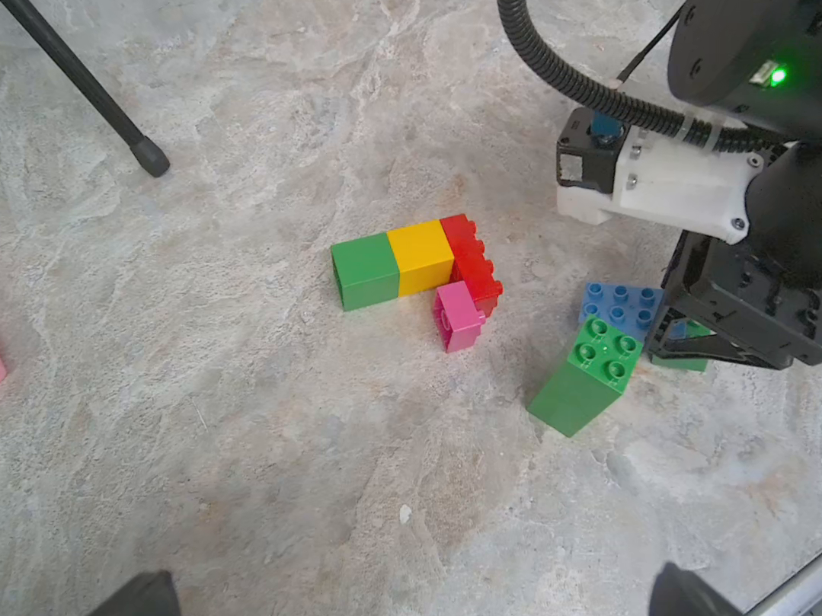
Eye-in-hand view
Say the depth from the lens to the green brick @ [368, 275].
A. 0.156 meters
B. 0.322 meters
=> B
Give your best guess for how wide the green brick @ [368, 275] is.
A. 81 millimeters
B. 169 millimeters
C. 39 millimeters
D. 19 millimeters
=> C
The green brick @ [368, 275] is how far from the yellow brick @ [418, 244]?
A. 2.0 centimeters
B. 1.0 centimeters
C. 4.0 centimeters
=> C
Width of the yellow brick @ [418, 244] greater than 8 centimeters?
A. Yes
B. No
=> B
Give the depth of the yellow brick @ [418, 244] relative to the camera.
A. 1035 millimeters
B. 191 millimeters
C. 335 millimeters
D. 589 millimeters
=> C
